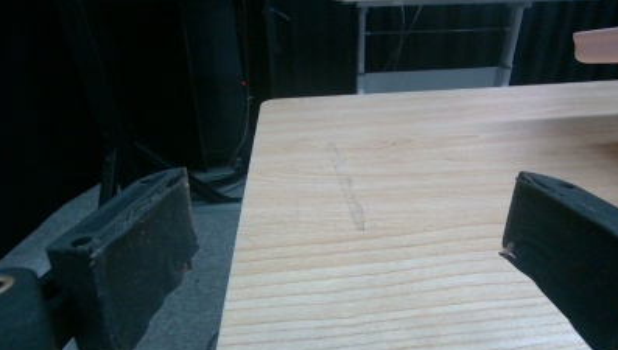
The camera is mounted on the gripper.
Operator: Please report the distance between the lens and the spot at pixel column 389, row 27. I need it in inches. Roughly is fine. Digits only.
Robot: 49
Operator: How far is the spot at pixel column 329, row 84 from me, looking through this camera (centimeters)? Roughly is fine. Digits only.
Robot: 133
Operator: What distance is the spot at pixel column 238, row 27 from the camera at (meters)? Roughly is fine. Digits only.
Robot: 1.17
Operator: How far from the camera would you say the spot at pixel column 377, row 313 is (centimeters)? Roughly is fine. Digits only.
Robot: 17
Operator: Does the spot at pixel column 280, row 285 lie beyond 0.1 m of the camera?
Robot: yes
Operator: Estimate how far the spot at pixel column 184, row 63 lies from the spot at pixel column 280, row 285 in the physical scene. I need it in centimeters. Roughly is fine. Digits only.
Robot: 118
